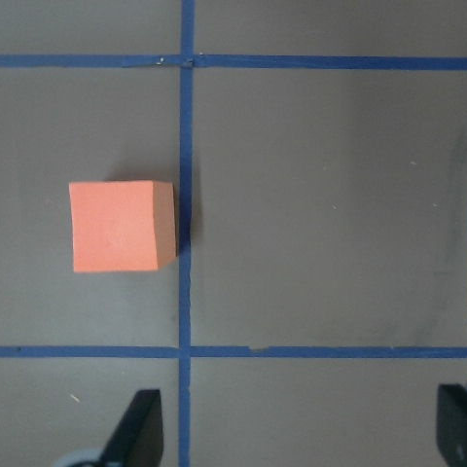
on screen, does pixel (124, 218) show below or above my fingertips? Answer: Above
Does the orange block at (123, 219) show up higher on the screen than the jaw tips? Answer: Yes
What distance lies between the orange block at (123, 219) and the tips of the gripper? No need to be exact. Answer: About 0.20 m
